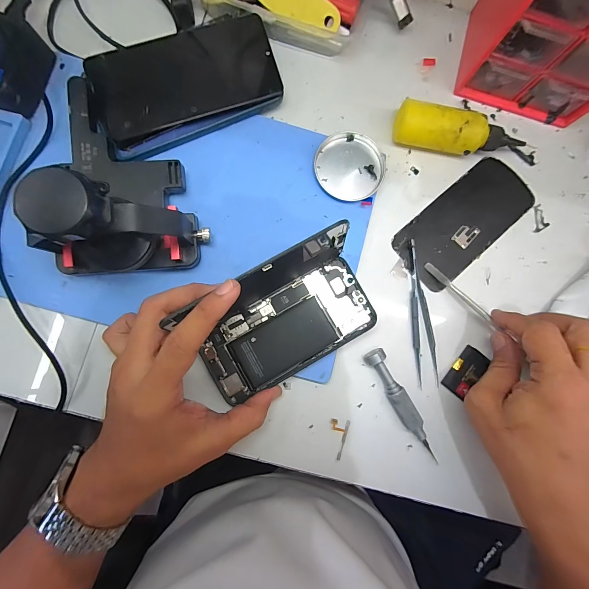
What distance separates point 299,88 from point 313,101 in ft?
0.059

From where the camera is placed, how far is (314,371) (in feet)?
0.899

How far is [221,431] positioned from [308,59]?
1.155ft

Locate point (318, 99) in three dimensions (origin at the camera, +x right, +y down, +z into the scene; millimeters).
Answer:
(24, -192, 312)

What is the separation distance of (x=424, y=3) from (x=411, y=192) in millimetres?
210

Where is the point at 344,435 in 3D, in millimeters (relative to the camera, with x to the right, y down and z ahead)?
(44, 123, 278)

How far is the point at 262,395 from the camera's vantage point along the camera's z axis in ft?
0.842

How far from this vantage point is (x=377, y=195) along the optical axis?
0.304 metres

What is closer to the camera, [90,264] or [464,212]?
[90,264]

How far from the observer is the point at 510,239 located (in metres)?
0.310

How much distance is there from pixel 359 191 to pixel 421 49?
0.175m

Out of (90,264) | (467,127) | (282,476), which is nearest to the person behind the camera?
(90,264)

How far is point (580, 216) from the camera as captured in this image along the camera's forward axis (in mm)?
319

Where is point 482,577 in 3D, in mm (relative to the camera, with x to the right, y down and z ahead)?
(272, 410, 458)

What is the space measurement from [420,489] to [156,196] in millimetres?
331

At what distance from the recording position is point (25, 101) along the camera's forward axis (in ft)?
0.888

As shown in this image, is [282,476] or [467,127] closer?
[467,127]

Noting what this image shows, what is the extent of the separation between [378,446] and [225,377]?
14.8 cm

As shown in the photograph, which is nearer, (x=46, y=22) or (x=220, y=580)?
(x=220, y=580)

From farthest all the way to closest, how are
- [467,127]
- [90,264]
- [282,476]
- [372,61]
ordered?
[282,476], [372,61], [467,127], [90,264]

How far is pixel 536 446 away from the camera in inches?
8.01

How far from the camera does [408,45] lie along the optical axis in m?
0.327

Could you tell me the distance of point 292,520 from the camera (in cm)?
29.0
